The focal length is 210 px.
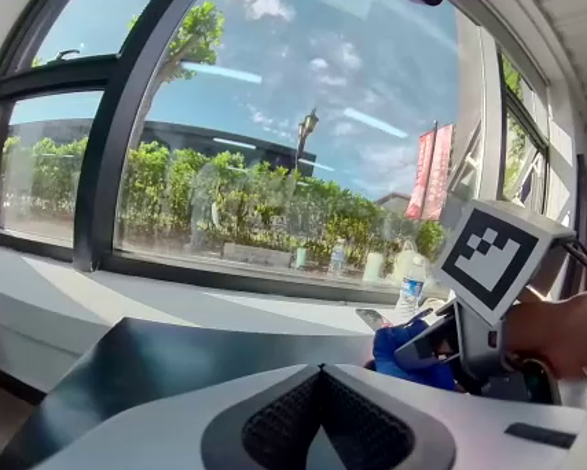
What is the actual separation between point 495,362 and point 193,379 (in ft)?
0.77

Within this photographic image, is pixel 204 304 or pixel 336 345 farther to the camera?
pixel 204 304

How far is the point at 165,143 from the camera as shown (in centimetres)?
66.0

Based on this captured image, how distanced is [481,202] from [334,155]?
0.73 meters

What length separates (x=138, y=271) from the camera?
59.2 centimetres

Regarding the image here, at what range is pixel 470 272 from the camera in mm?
107

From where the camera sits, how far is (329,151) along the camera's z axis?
77.9 centimetres

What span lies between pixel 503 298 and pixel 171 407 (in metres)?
0.17

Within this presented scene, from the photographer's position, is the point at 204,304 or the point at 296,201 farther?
the point at 296,201

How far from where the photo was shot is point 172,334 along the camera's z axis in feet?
0.68

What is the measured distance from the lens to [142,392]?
0.12 metres

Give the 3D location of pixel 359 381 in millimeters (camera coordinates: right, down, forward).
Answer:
(29, 65, 76)

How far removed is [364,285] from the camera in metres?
0.83

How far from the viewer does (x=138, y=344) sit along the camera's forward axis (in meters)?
0.18

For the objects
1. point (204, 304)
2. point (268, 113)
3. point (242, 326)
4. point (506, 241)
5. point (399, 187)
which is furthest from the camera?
point (399, 187)

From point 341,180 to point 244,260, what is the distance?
0.48 m

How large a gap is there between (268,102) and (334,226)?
0.53m

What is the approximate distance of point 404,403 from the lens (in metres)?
0.06

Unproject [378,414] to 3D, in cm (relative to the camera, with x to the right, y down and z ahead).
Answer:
(2.9, 6.4, 5.4)

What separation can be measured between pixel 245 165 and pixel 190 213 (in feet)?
0.82

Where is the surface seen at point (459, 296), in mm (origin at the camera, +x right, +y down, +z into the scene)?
(112, 39, 109)

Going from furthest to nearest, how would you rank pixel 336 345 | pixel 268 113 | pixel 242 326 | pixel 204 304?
1. pixel 268 113
2. pixel 204 304
3. pixel 242 326
4. pixel 336 345

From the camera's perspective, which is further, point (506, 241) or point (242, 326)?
point (242, 326)
